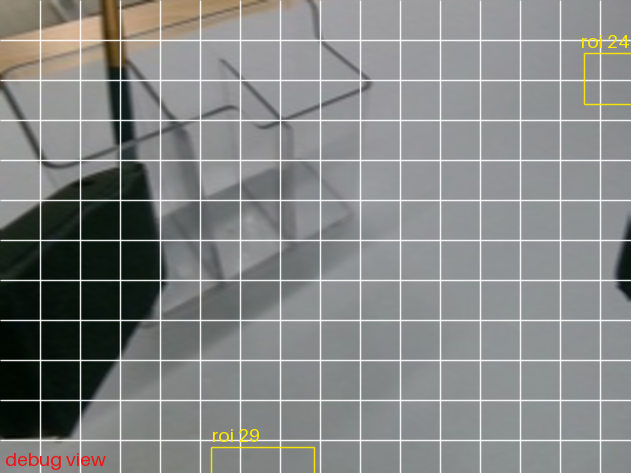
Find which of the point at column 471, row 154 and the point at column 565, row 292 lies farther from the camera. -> point at column 471, row 154
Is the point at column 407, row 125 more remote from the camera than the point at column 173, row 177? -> Yes.
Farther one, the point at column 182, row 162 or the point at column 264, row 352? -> point at column 264, row 352
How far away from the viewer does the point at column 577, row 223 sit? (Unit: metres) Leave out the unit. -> 0.277
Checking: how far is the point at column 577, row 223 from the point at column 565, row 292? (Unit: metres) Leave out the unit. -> 0.053
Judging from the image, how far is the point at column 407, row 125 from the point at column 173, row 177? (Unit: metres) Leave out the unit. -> 0.194
